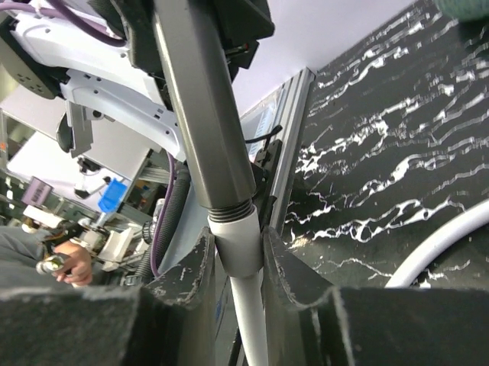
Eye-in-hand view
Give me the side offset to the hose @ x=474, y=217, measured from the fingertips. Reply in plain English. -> 17.6 centimetres to the right to line up with the hose @ x=474, y=217.
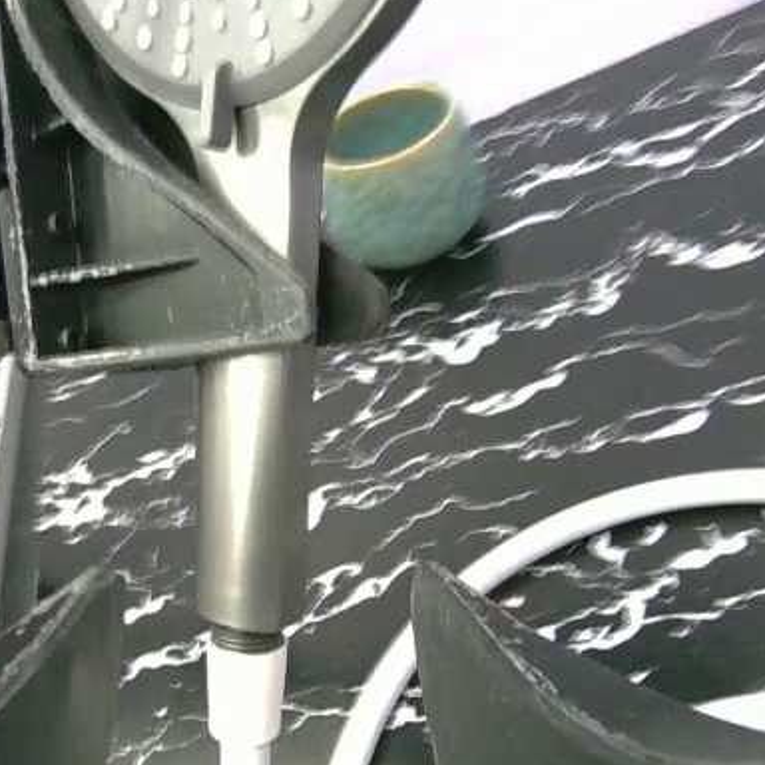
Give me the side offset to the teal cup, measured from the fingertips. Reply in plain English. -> 8.5 centimetres to the right to line up with the teal cup.
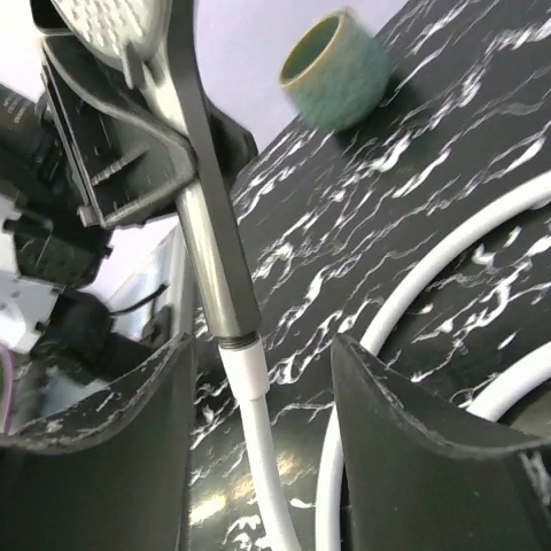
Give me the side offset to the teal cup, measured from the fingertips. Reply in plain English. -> 7.1 centimetres to the right to line up with the teal cup.
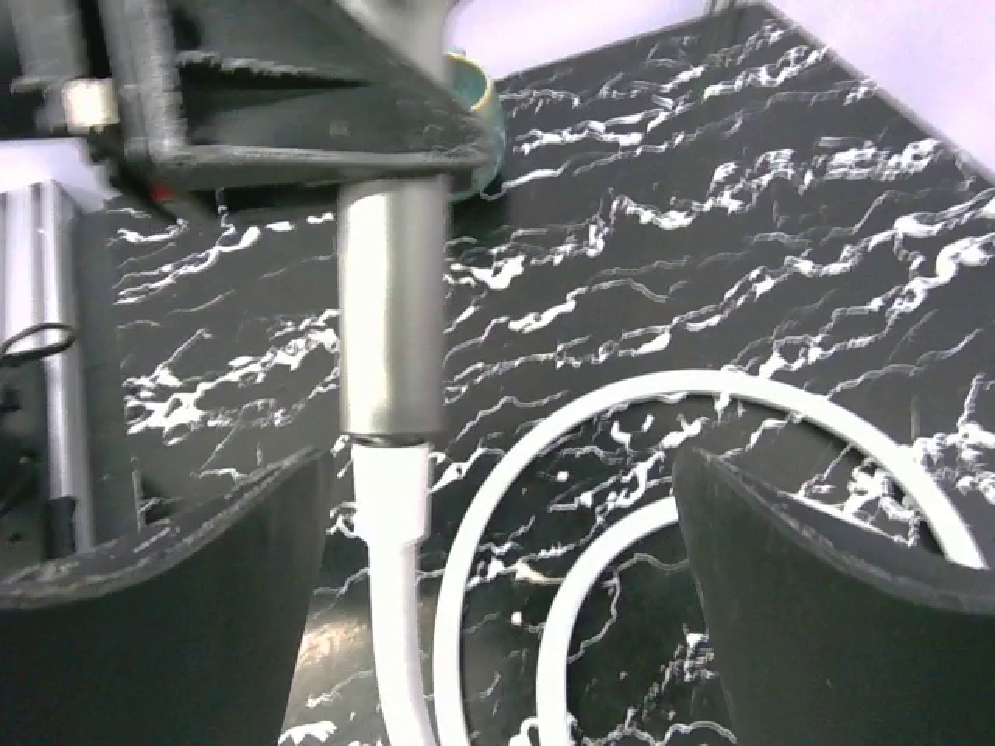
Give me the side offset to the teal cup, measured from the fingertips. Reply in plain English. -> 2.0 centimetres to the left to line up with the teal cup.
